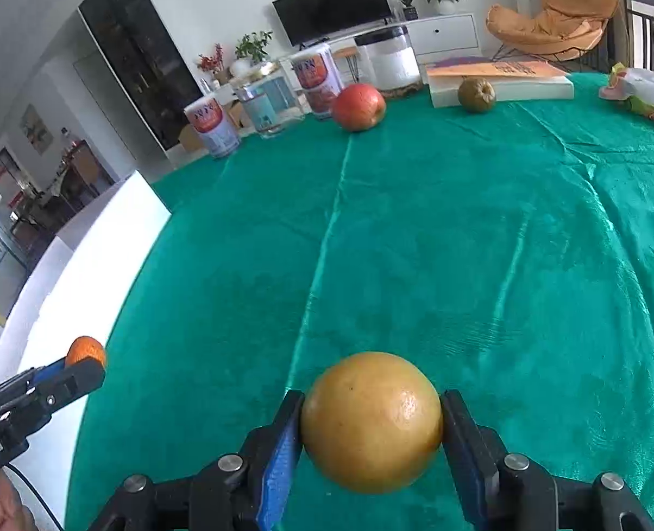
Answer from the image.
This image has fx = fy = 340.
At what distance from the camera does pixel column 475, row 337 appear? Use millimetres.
Roughly 178 millimetres.
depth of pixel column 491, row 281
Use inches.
7.8 inches.
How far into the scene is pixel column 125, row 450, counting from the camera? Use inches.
8.8 inches, roughly.
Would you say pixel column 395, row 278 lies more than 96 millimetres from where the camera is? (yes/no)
Yes
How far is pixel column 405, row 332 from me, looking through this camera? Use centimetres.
Pixel column 405, row 332 sits about 20.0 centimetres away.
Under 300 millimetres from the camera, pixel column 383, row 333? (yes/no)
Yes
